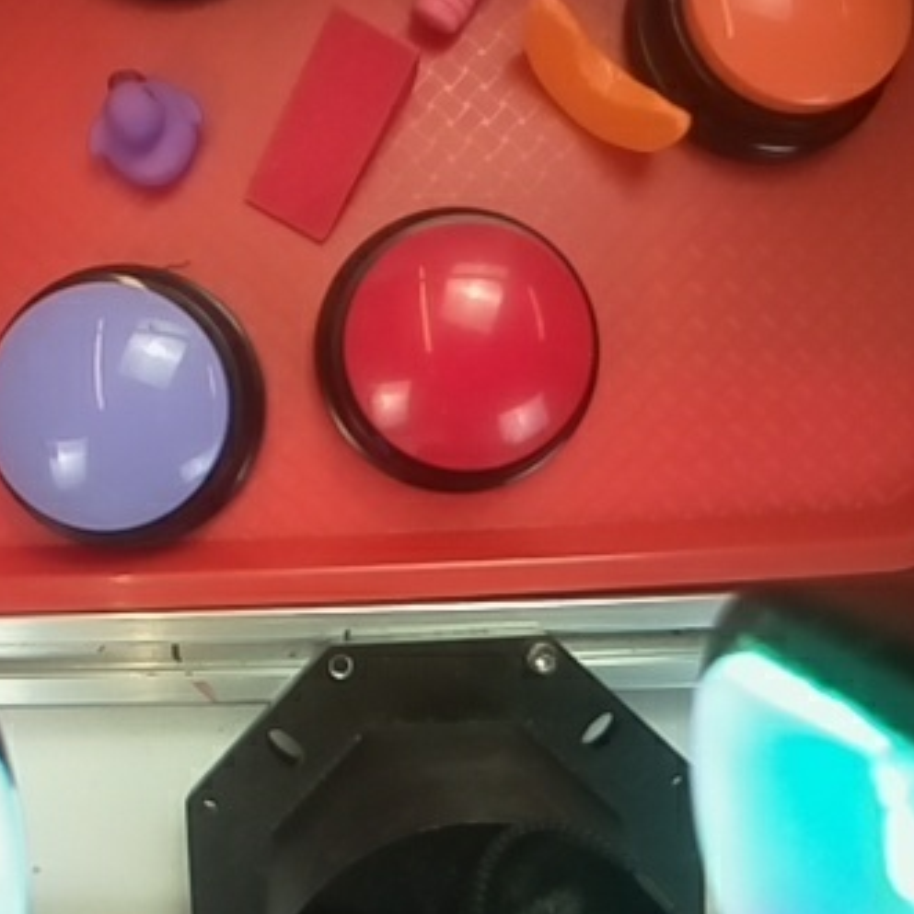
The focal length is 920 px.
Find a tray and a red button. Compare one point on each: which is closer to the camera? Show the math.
Tray: at (854, 448), depth ≈ 29.1 cm
Red button: at (459, 346), depth ≈ 25.9 cm
Depths: 25.9 < 29.1
Closer to the camera: red button
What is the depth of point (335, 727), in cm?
26.6
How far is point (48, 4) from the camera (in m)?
0.292
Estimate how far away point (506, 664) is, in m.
0.271
